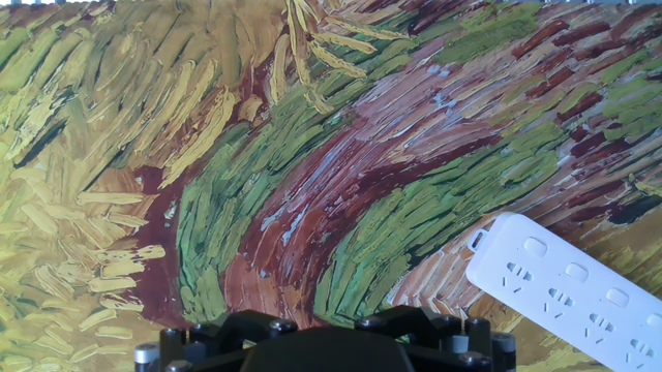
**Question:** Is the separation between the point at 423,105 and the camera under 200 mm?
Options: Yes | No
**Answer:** No

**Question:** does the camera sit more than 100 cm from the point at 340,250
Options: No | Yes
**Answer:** No

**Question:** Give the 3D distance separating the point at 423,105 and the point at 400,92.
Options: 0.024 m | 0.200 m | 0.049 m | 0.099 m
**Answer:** 0.024 m

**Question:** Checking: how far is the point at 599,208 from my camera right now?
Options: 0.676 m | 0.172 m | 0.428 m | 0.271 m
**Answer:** 0.428 m

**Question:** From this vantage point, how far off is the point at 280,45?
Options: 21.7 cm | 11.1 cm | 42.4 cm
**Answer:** 42.4 cm

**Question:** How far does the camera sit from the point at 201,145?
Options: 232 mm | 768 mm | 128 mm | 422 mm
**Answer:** 422 mm

